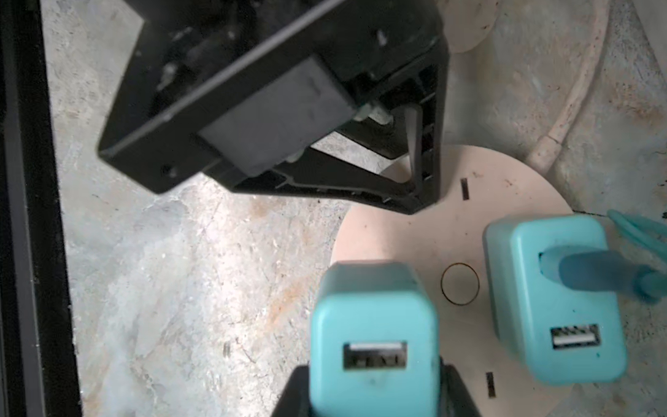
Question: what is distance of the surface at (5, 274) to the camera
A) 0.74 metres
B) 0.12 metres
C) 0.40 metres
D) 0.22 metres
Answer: D

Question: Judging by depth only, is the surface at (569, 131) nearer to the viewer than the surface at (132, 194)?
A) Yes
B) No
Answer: A

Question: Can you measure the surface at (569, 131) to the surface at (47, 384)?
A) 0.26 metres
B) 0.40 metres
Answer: A

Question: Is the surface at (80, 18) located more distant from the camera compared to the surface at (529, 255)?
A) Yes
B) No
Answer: A

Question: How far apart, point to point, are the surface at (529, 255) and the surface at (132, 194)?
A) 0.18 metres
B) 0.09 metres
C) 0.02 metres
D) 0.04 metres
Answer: A

